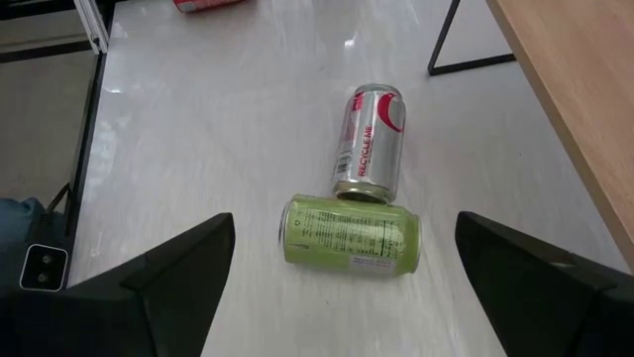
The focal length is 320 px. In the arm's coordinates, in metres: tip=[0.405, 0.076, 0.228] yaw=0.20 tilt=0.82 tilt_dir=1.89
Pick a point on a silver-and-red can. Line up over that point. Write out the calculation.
Silver-and-red can: at (367, 172)
Where the gripper would land: (355, 299)
Offset right in the image: about 0.016 m
Offset up in the image: about 0.103 m
Image right, in the arm's axes = (cos(yaw), sin(yaw)) = (cos(0.20), sin(0.20)) = (0.980, 0.199)
Image up, in the arm's axes = (-sin(yaw), cos(yaw)) = (-0.199, 0.980)
Move = offset right * image right + offset up * image up = 0.016 * (0.980, 0.199) + 0.103 * (-0.199, 0.980) = (-0.005, 0.104) m
New position = tip + move = (0.405, 0.076) + (-0.005, 0.104) = (0.400, 0.180) m
Length of the move = sqrt((-0.005)^2 + 0.104^2) = 0.104 m
Lined up already (within 0.02 m)? 0.104 >= 0.02, so no
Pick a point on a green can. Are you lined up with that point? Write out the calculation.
Green can: at (342, 234)
Where the gripper would land: (355, 299)
Offset right in the image: about -0.008 m
Offset up in the image: about 0.046 m
Image right, in the arm's axes = (cos(yaw), sin(yaw)) = (cos(0.20), sin(0.20)) = (0.980, 0.199)
Image up, in the arm's axes = (-sin(yaw), cos(yaw)) = (-0.199, 0.980)
Move = offset right * image right + offset up * image up = -0.008 * (0.980, 0.199) + 0.046 * (-0.199, 0.980) = (-0.017, 0.043) m
New position = tip + move = (0.405, 0.076) + (-0.017, 0.043) = (0.388, 0.119) m
Length of the move = sqrt((-0.017)^2 + 0.043^2) = 0.046 m
Lined up (within 0.02 m)? 0.046 >= 0.02, so no
